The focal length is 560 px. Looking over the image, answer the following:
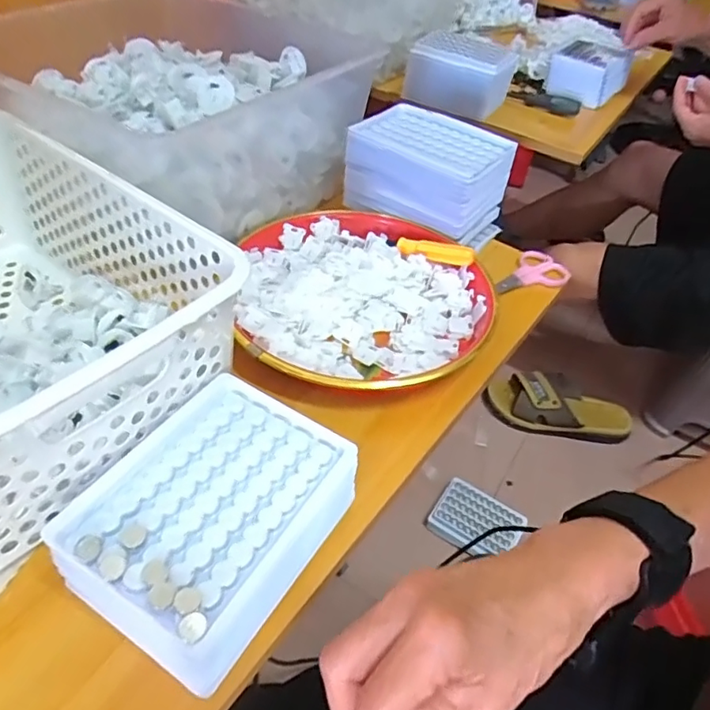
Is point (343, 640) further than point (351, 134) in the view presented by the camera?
No

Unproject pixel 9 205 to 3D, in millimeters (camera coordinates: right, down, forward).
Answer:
(-287, -124, 467)

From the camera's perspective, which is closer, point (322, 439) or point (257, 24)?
point (322, 439)

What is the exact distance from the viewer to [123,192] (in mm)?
367

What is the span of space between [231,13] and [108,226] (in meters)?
0.334

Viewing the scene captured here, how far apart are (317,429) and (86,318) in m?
0.196

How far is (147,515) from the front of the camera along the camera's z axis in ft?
0.909

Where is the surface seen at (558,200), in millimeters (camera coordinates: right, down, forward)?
(453, -344, 1252)

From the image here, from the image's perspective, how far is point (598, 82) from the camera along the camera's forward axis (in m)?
0.867

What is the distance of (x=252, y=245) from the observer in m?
0.489

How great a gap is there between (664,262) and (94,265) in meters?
0.805

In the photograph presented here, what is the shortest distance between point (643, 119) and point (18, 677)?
2453 mm

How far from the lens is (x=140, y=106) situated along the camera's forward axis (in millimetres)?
457

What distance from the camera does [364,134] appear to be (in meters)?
0.512

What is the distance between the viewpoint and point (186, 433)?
31.5 centimetres

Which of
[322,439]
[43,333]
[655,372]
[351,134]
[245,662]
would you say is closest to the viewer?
[245,662]

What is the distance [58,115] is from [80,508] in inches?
11.33

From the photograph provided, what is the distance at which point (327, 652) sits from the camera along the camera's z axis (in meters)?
0.243

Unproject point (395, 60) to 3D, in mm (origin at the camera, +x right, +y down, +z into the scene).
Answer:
(58, -422, 806)

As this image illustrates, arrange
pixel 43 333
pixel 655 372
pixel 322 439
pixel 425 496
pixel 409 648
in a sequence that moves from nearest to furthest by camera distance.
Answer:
pixel 409 648
pixel 322 439
pixel 43 333
pixel 425 496
pixel 655 372

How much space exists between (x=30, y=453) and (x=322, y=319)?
232 mm

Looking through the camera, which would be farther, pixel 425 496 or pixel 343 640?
pixel 425 496

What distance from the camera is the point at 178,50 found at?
592mm
